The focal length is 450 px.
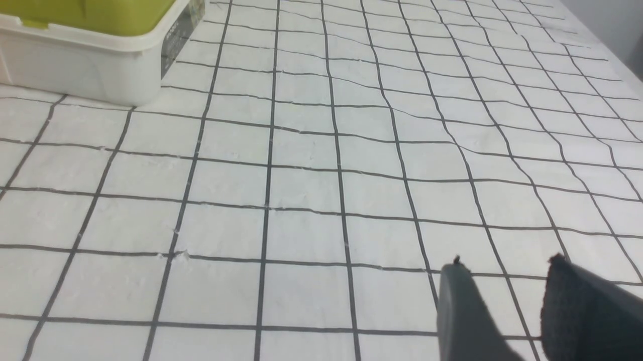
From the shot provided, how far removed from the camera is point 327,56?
488 mm

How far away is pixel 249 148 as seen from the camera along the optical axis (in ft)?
1.160

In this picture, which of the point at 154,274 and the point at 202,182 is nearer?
the point at 154,274

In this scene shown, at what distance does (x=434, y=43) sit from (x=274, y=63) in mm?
214

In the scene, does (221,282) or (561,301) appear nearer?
(561,301)

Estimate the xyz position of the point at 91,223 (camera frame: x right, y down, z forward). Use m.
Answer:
(-0.145, 0.021, 0.278)

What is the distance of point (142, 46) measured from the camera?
331 mm

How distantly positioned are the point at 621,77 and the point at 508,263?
39.8 centimetres

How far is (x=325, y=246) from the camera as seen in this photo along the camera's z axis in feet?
0.957

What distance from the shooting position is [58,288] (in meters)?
0.244

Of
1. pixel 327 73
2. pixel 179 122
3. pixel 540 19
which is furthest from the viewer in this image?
pixel 540 19

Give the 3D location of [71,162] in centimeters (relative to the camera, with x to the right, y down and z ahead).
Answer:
(-17.8, -1.8, 31.4)

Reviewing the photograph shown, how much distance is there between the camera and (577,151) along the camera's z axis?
42.5cm

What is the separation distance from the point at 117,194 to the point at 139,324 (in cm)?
10.0

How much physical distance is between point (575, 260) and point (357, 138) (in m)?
0.187

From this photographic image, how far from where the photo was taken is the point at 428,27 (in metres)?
0.592

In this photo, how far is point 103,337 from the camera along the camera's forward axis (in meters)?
0.228

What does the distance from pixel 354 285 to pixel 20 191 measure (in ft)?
0.715

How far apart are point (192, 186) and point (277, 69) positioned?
0.610ft

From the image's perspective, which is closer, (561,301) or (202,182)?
(561,301)

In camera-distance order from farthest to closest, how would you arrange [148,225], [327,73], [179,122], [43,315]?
[327,73] > [179,122] > [148,225] > [43,315]

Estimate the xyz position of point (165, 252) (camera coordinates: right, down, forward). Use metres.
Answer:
(-0.098, 0.038, 0.270)

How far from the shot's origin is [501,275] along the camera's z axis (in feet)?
0.976
